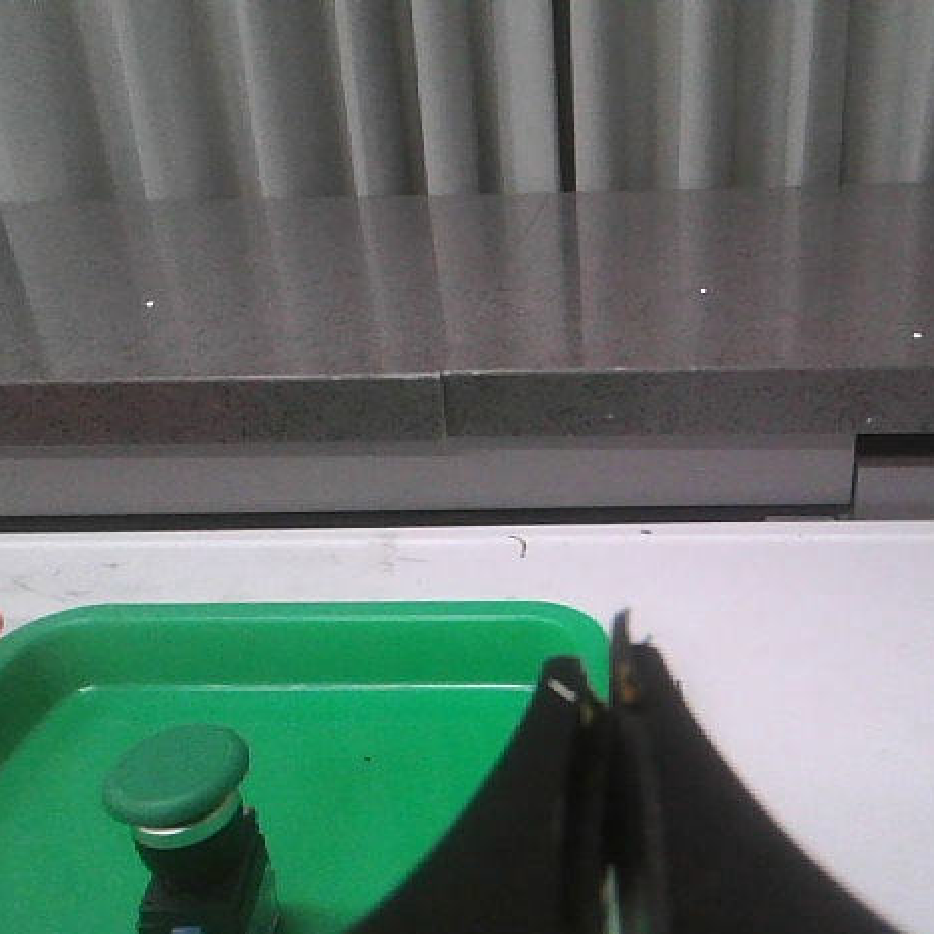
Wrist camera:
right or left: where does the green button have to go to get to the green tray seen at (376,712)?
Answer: right
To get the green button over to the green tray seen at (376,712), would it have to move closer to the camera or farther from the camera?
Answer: farther
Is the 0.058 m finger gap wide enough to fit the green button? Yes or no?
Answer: yes
